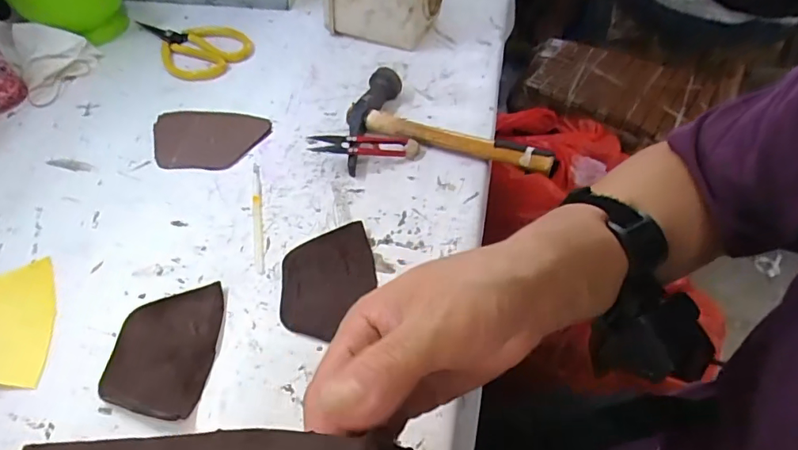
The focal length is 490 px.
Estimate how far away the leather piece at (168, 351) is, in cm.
34.8
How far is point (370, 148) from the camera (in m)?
0.459
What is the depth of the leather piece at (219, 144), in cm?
50.0
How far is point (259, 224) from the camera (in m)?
0.431
